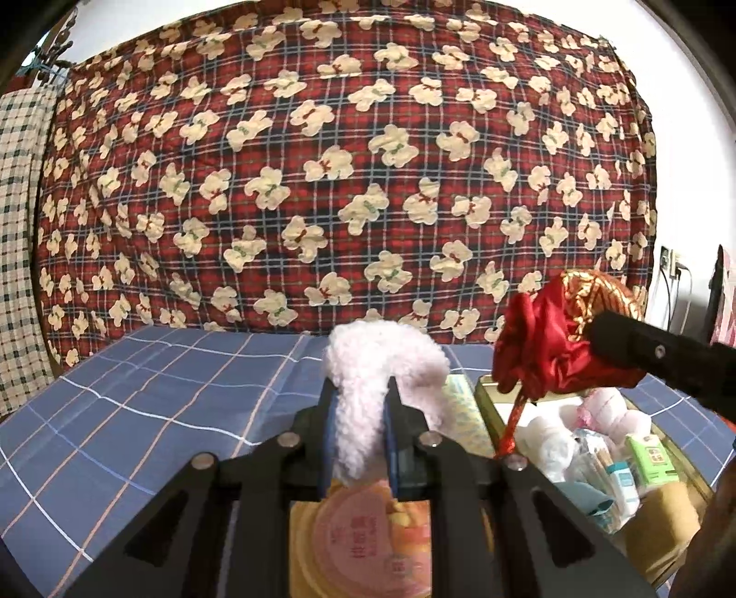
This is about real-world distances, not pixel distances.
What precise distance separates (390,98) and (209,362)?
505 mm

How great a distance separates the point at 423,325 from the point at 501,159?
33.6cm

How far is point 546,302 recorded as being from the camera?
7.8cm

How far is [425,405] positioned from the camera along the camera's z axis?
0.111 metres

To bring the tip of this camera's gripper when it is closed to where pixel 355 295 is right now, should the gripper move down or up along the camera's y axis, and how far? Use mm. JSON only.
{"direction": "up", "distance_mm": 67}

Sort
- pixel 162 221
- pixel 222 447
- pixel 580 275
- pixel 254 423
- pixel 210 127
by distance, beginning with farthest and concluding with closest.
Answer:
pixel 162 221 → pixel 210 127 → pixel 254 423 → pixel 222 447 → pixel 580 275

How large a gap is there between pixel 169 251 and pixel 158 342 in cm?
16.7

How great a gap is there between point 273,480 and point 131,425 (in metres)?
0.281

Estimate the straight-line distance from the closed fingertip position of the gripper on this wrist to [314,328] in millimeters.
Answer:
366

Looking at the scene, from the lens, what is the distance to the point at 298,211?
40.7 centimetres

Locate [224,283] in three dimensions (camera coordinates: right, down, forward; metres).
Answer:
(-0.236, -0.055, 0.448)

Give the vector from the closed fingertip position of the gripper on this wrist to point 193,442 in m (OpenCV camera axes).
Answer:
(-0.159, 0.088, 0.084)

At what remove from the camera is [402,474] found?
0.226 feet

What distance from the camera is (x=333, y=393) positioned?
104 mm

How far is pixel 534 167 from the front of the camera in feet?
1.302

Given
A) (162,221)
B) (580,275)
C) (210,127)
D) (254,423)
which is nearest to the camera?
(580,275)

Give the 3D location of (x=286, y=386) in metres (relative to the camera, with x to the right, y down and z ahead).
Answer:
(-0.092, 0.089, 0.336)

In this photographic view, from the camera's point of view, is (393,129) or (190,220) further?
(190,220)

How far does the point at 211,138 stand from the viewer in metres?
0.357

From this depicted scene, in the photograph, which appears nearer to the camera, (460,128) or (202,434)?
(202,434)

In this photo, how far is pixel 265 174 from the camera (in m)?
0.387

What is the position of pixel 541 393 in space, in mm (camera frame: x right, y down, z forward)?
(56, 24, 71)

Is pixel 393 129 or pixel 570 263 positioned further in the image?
pixel 570 263

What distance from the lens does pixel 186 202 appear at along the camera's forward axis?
0.392 meters

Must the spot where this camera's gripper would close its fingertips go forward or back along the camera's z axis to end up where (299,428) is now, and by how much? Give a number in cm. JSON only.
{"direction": "back", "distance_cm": 4.4}

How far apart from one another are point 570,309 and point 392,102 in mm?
432

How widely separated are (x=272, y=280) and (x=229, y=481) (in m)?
0.411
